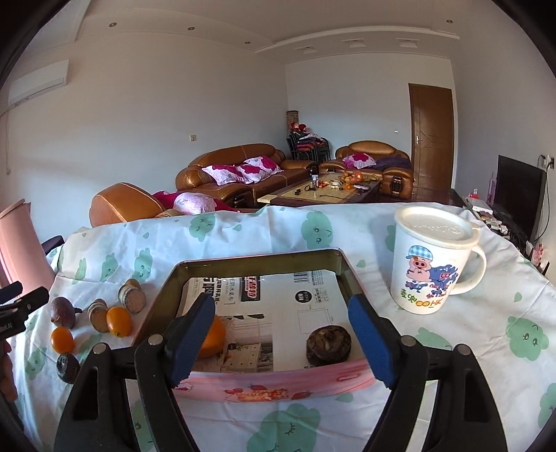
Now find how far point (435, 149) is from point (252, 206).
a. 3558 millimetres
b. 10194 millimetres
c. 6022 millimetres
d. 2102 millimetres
a
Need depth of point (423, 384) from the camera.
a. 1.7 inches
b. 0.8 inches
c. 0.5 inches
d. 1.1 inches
a
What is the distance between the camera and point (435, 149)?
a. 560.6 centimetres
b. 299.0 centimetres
b
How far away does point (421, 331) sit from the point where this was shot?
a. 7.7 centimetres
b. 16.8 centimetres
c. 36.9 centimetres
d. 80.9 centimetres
b
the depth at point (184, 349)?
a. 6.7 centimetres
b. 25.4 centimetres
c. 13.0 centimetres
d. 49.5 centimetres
a
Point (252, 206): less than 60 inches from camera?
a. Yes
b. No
b
